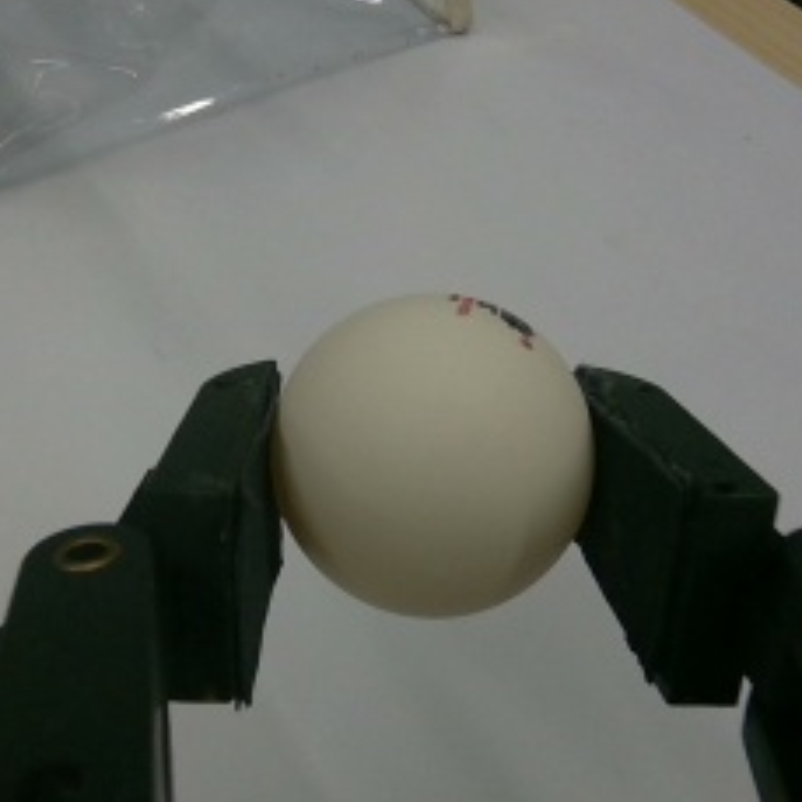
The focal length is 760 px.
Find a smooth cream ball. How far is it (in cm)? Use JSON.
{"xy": [432, 457], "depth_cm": 7.5}
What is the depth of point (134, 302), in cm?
23.4
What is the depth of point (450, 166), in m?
0.280
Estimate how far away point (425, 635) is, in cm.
18.8
